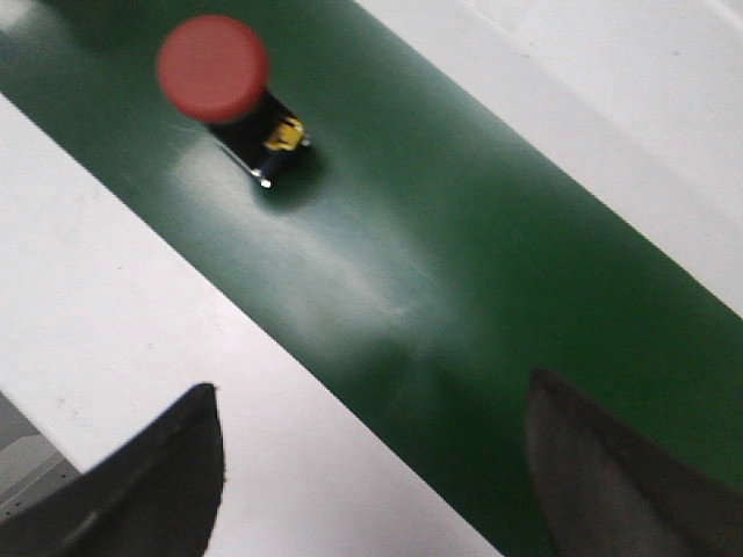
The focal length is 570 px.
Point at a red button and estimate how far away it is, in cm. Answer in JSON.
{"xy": [213, 60], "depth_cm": 16.6}
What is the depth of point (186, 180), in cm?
26.8
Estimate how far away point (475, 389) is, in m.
0.252
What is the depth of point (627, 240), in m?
0.258
